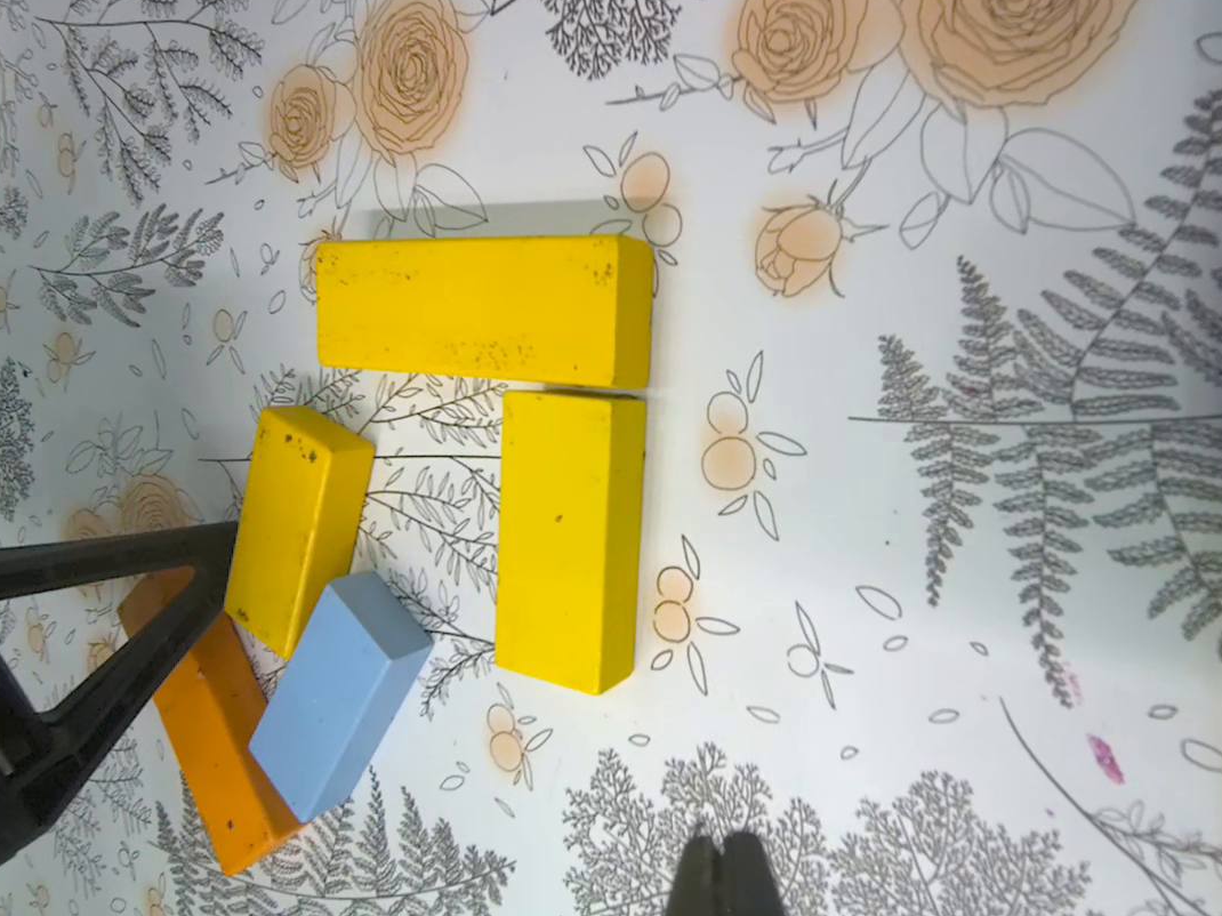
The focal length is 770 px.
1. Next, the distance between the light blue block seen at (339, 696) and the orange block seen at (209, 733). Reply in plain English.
Measured in 3D, the distance from the light blue block seen at (339, 696) to the orange block seen at (209, 733) is 6.1 centimetres.
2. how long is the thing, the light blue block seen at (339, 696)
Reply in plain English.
The real-world length of the light blue block seen at (339, 696) comes to approximately 6.2 centimetres.
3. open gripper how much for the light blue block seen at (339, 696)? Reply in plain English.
To fit around the light blue block seen at (339, 696), the fingers should spread 3.2 centimetres.
